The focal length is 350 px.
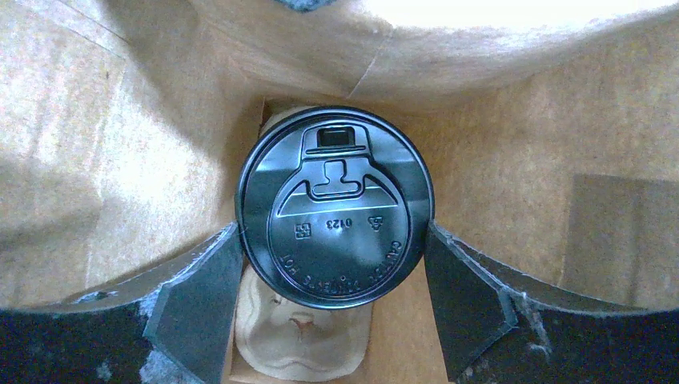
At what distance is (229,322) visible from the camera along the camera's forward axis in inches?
3.79

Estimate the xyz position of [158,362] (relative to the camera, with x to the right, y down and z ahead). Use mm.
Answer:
(-32, 30, 62)

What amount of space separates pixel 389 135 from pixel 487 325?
0.075 meters

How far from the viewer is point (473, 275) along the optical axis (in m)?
0.086

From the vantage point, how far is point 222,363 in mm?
91

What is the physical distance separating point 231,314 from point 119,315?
0.051 meters

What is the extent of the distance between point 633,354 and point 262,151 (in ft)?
0.357

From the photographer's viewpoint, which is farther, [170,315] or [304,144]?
[304,144]

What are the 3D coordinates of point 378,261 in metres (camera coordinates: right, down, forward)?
(0.015, 0.025, 0.127)

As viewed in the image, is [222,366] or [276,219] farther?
[276,219]

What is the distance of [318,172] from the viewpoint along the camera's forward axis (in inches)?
4.91

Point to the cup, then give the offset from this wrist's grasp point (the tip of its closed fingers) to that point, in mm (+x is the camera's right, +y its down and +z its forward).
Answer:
(334,210), offset (0, -11, -24)

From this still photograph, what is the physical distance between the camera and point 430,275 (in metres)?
0.104

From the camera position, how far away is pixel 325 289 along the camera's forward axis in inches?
5.01

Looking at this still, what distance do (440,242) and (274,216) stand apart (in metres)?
0.058

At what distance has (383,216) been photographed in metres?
0.126

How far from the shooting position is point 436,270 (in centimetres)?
9.8

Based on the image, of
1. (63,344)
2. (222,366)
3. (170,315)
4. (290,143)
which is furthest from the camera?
(290,143)
